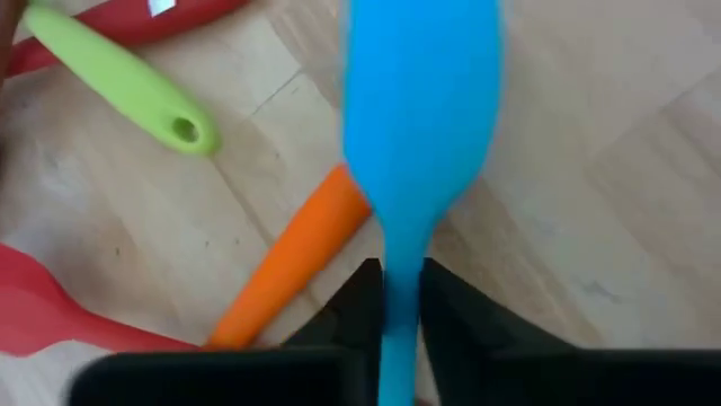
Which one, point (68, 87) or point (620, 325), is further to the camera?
point (68, 87)

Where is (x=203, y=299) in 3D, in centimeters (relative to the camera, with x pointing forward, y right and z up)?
(12.7, -5.6, -3.2)

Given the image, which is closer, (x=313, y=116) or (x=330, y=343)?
(x=330, y=343)

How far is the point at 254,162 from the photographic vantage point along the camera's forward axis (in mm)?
125

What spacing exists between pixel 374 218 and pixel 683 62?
9.1 cm

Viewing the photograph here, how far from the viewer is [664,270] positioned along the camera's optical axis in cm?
9.4

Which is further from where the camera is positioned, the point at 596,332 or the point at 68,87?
the point at 68,87

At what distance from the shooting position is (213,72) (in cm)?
12.8

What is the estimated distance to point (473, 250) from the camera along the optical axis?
106mm

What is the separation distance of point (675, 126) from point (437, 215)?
0.067m

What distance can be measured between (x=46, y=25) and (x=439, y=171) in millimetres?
139

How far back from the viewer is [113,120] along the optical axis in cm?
13.9

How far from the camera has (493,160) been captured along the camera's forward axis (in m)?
0.105

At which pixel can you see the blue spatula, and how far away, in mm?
(419, 124), 85 mm

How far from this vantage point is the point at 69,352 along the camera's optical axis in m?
0.144

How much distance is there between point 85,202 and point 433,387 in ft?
0.476

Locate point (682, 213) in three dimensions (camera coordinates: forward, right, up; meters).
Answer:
(0.093, 0.082, -0.002)

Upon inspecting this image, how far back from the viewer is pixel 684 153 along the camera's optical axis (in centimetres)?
9.3

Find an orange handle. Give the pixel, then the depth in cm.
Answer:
(295,250), 11.3 cm
